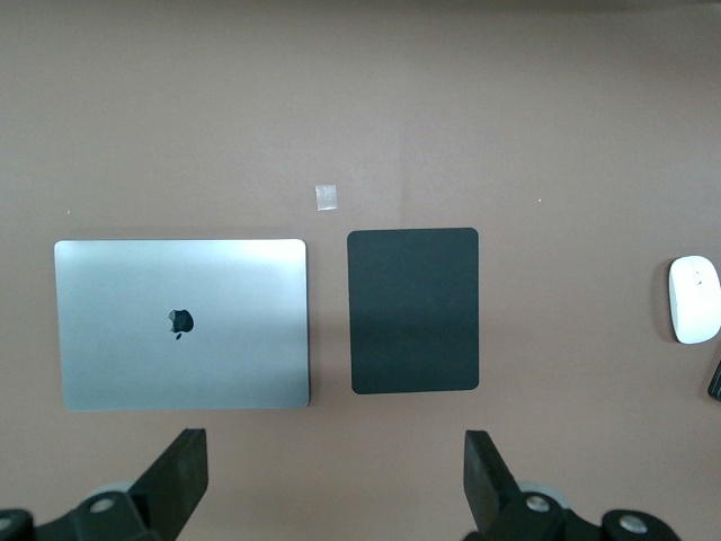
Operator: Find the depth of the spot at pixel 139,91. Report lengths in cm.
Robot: 51.7 centimeters
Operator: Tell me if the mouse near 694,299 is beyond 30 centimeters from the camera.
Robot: yep
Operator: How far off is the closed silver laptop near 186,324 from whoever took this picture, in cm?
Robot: 53.3 centimeters
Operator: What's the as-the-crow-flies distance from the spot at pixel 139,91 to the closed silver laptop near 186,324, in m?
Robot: 0.284 meters
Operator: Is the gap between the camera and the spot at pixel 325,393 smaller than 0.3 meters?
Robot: nope
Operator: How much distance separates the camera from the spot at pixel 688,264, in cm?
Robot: 54.6 centimeters
